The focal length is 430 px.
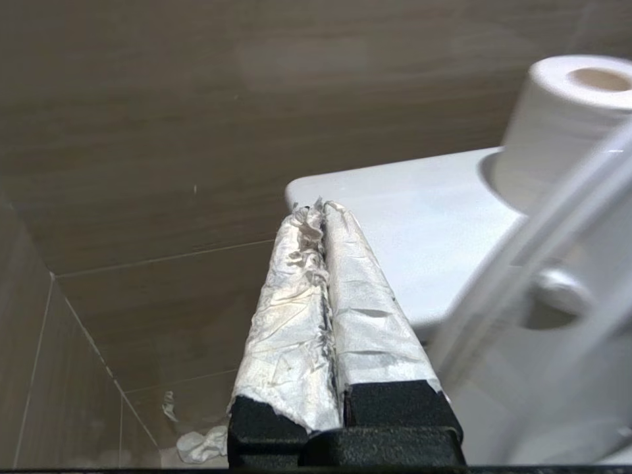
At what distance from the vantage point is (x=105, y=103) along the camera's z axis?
495 millimetres

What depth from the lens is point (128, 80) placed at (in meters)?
0.488

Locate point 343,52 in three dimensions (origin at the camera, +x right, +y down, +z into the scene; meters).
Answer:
(0.033, -0.233, 0.549)

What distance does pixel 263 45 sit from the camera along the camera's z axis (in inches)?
20.20

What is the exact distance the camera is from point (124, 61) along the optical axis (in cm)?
47.4

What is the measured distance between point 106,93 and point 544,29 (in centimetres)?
58.4

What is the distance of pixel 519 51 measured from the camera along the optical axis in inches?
24.31

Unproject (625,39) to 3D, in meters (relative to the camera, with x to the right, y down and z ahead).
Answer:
(0.438, -0.281, 0.651)

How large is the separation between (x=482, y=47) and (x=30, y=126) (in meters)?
0.590

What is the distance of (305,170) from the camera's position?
62.2cm

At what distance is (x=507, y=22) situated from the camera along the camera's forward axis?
1.939ft

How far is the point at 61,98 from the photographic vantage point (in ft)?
1.562

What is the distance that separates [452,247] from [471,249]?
0.60 inches

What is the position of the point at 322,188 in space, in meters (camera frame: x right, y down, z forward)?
(0.005, -0.049, 0.436)

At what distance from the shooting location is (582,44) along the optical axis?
0.636 meters

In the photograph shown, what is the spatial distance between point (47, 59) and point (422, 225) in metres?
0.438
